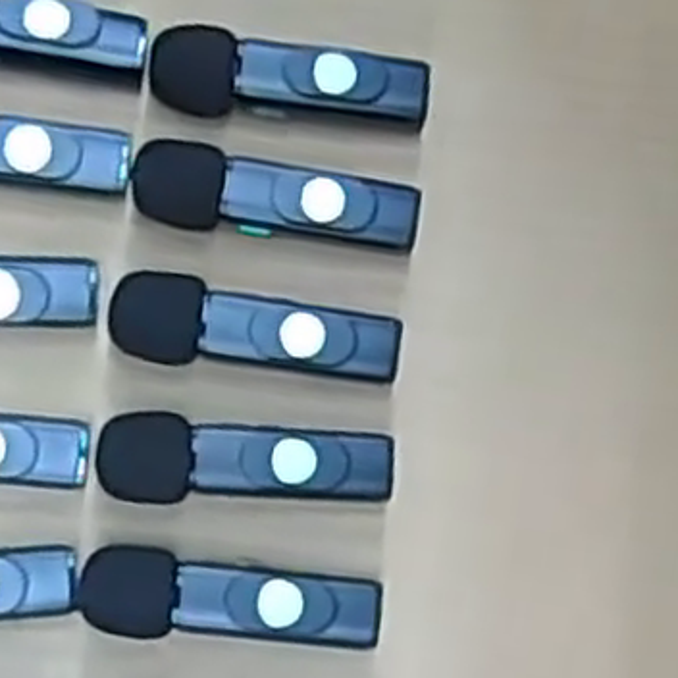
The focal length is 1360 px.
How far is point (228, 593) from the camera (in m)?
0.292
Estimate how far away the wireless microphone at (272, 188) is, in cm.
31.2
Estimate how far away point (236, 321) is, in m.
0.301
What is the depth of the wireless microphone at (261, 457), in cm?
30.2
